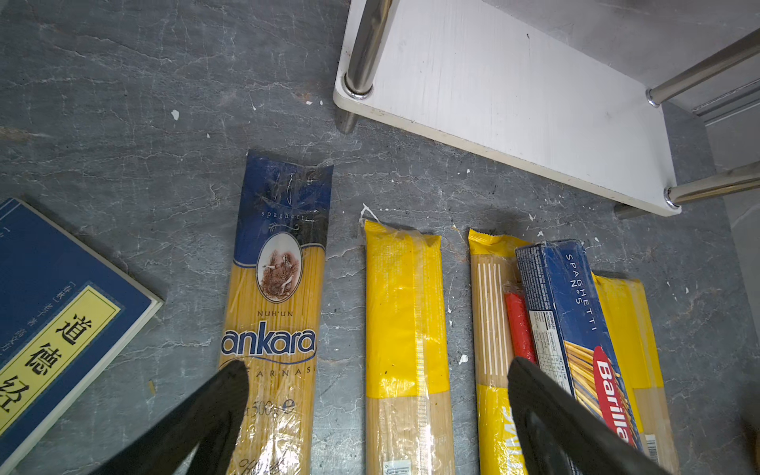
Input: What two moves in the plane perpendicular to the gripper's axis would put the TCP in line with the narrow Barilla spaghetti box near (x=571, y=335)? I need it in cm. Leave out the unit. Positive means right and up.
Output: +17.9, -10.6
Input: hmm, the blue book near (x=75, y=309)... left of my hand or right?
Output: left
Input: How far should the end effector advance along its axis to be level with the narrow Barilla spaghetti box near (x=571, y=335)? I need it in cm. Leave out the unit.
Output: 11.3
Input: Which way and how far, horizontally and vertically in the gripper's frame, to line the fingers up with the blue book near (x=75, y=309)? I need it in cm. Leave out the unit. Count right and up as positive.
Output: -21.9, -5.0
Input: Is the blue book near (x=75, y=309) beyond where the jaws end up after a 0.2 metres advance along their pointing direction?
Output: no
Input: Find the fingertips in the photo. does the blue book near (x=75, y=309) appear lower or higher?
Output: higher
